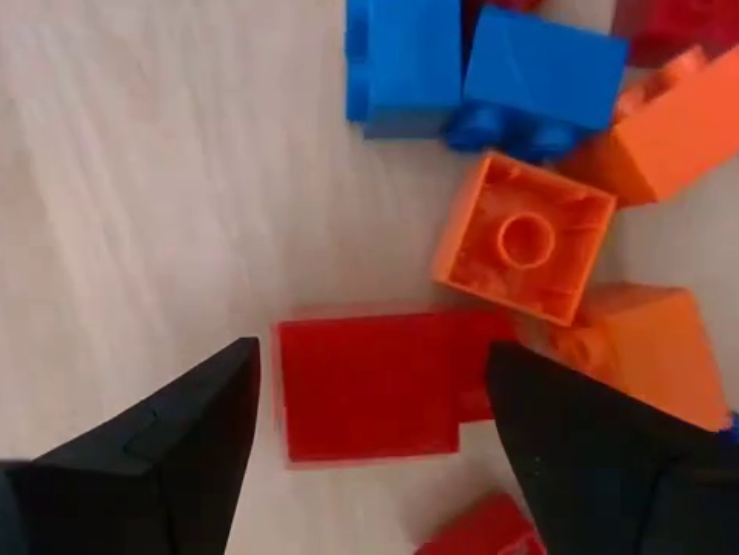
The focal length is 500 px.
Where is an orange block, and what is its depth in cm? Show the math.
Location: (528, 222)
Edge pixels: (500, 302), (546, 171)
Span in the image = √((546 - 500)² + (302 - 171)²) = 139 px
Actual span ≈ 3.3 cm
Distance from the camera = focal length × actual span / span in the image = 500 × 3.3 / 139 = 11.9 cm
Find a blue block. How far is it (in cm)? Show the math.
Location: (402, 31)
Edge pixels: (348, 69), (461, 69)
Span in the image = 461 - 348 = 113 px
Actual span ≈ 2.5 cm
Distance from the camera = focal length × actual span / span in the image = 500 × 2.5 / 113 = 11.1 cm
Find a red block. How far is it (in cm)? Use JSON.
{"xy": [665, 25], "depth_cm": 11.8}
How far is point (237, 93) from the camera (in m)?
0.137
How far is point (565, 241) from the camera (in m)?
0.124
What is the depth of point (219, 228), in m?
0.139
